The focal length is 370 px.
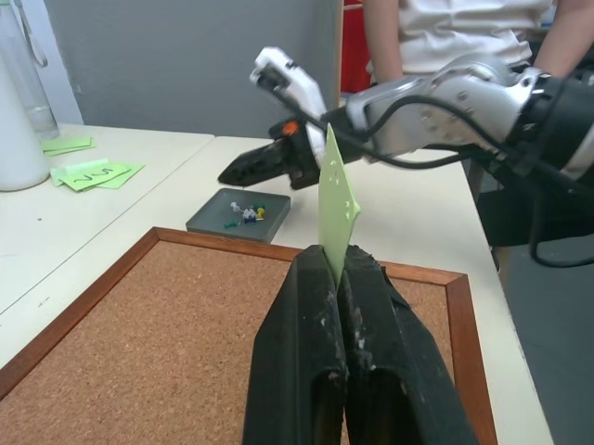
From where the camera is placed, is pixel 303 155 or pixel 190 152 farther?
pixel 190 152

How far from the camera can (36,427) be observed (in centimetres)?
20.5

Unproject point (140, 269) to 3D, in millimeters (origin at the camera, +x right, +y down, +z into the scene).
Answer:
(-138, 40, 326)

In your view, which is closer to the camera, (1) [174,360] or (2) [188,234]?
(1) [174,360]

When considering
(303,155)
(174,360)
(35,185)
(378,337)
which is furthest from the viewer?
(35,185)

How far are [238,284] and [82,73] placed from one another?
0.759 meters

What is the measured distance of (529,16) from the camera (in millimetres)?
829

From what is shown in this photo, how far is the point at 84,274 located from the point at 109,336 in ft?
0.301

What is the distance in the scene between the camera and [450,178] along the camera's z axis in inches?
18.88

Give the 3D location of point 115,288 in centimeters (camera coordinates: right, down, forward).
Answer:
(-15.1, 5.4, 30.4)

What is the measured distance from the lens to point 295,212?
414mm

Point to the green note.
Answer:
[336, 198]

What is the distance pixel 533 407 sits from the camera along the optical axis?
0.212m

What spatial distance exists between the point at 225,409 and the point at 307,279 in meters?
0.174

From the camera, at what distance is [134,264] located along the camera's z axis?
33.1 cm

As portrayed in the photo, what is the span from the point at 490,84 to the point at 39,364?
351 millimetres

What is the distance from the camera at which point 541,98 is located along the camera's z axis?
0.227m

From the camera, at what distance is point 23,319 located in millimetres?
278
